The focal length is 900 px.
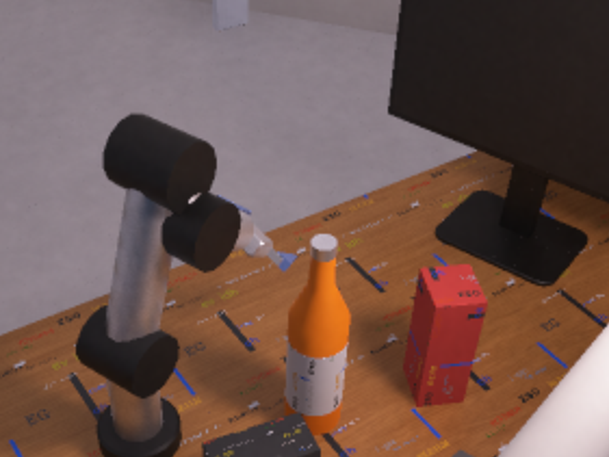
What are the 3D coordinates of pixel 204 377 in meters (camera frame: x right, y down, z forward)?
(-0.141, 0.211, 1.257)

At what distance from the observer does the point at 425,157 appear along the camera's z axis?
2.907 metres

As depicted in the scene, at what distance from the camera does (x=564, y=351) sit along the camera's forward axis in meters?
1.325

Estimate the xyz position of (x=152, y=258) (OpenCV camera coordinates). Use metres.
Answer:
(-0.166, 0.034, 0.988)

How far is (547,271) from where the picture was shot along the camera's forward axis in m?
1.451

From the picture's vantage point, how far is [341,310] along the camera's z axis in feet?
3.526

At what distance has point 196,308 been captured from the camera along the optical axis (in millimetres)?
1368

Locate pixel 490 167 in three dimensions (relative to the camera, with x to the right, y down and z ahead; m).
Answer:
(0.345, -0.110, 1.694)

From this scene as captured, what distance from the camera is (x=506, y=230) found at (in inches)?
60.30

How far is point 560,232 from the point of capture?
5.028ft

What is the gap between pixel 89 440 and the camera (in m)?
1.162

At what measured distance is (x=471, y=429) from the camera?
3.940 feet
